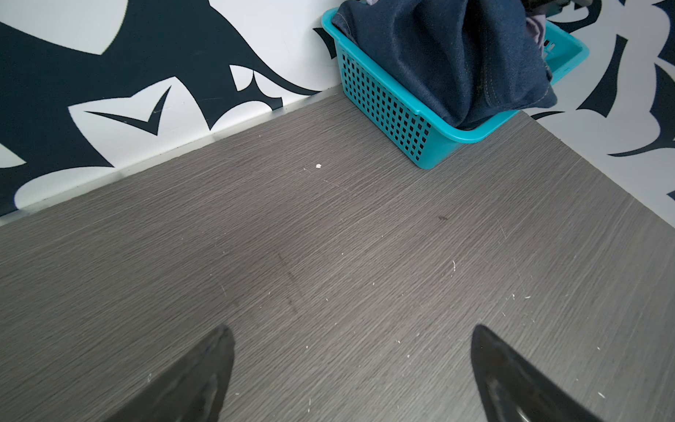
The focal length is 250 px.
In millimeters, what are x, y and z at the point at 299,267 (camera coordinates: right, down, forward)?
(-41, 58, 279)

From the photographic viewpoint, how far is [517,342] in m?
0.259

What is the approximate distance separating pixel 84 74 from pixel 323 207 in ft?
0.904

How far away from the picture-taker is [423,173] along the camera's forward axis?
0.352m

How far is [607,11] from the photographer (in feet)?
1.114

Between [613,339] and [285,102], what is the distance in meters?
0.525

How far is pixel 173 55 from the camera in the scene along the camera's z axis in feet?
0.931

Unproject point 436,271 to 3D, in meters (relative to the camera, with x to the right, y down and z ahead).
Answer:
(0.118, 0.066, 0.287)

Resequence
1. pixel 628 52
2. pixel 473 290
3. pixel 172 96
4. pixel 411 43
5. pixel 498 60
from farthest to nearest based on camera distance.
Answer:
pixel 628 52 → pixel 172 96 → pixel 473 290 → pixel 411 43 → pixel 498 60

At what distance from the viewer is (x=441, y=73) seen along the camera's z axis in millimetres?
247

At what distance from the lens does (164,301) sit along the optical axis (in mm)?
254

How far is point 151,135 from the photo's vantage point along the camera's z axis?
33.2cm

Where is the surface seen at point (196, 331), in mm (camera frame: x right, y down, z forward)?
(-133, 107, 244)

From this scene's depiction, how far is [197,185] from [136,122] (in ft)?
0.336

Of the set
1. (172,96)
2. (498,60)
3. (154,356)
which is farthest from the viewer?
(172,96)

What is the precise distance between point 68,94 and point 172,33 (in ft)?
0.388

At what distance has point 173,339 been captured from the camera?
240 millimetres

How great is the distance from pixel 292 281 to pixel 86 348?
183 millimetres

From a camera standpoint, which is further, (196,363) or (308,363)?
(308,363)

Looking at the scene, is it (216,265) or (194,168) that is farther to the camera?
(194,168)

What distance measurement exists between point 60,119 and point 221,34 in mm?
190

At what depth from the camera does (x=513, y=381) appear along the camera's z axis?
7.0 centimetres

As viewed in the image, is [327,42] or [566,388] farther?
[327,42]
